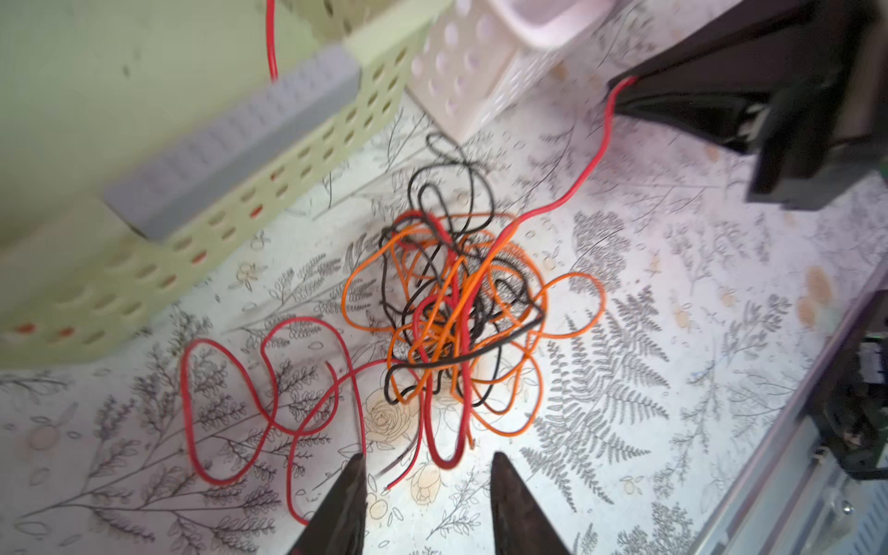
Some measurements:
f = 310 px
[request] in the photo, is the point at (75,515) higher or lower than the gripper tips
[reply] lower
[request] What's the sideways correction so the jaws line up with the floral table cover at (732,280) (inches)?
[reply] 10 in right
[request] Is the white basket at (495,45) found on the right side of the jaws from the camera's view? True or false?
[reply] true
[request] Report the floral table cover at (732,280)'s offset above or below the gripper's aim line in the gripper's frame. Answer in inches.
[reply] 1 in down
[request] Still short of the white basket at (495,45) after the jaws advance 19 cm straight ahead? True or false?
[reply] false
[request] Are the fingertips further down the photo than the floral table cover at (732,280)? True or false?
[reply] true
